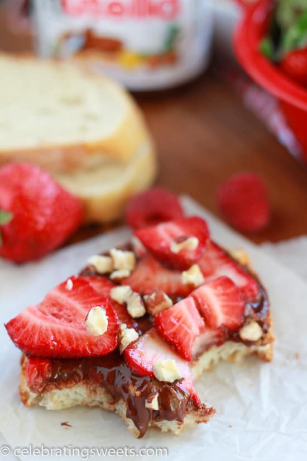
The true width of the red fruit at <64, 324> is 1 in.
